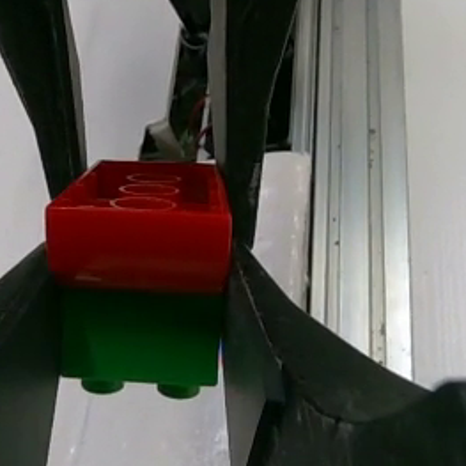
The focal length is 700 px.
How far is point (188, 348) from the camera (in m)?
0.13
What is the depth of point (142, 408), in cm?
45.9
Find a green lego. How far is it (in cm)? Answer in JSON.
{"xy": [124, 335], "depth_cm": 12.7}
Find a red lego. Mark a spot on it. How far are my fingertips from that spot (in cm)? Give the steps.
Where the fingertips would meet: pixel (142, 256), depth ~ 14.9 cm
Red lego: pixel (137, 225), depth ~ 11.9 cm
Forward = object depth - fingertip depth = 11.9 - 14.9 = -3.0 cm
Right of the fingertips ~ 0.0 cm
Down from the fingertips ~ -0.9 cm
Distance = sqrt(forward**2 + right**2 + down**2) = sqrt((-3.0)**2 + 0.0**2 + (-0.9)**2) = 3.1 cm
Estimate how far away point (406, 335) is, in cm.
41.7
